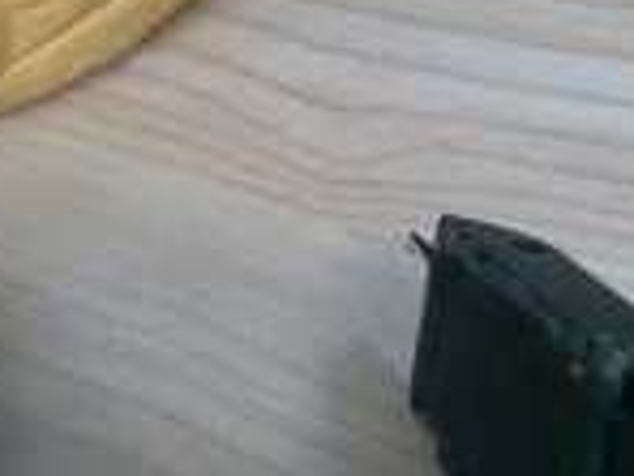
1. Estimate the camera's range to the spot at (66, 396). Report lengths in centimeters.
10.6
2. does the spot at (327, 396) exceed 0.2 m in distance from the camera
No.
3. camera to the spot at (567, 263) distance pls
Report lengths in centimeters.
9.0
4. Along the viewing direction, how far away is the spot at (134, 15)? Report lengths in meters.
0.126
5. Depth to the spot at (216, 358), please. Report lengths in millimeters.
113
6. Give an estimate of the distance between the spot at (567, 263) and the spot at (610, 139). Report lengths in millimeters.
59
